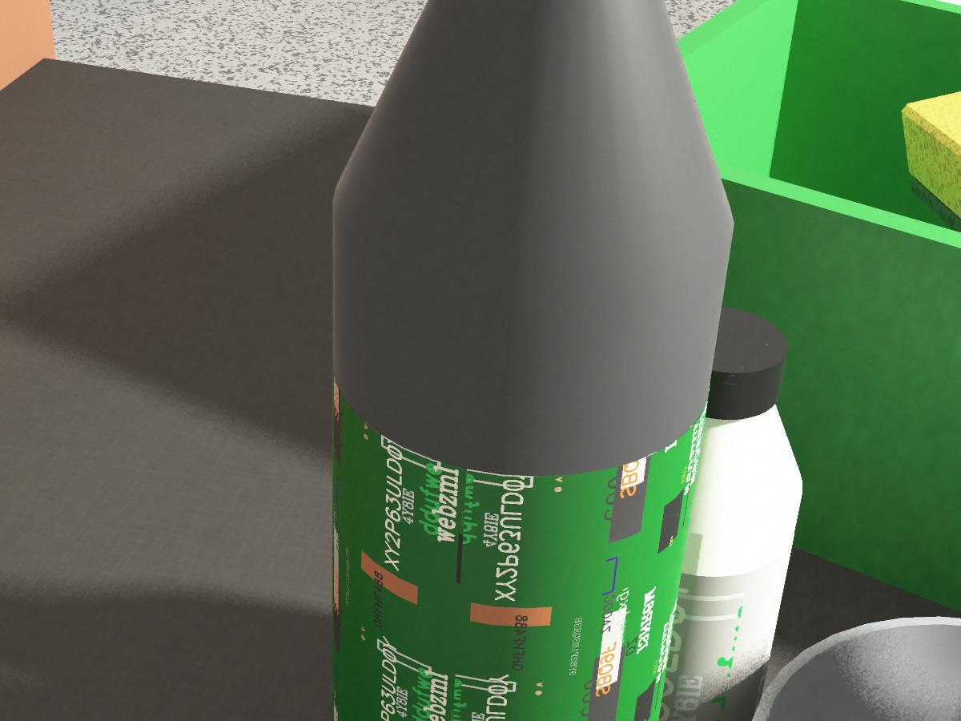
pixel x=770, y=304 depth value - 48 cm
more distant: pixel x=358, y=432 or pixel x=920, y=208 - pixel x=920, y=208
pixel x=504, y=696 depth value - 32 cm
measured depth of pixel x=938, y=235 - 44 cm
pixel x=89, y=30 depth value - 331 cm
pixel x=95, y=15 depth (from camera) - 338 cm
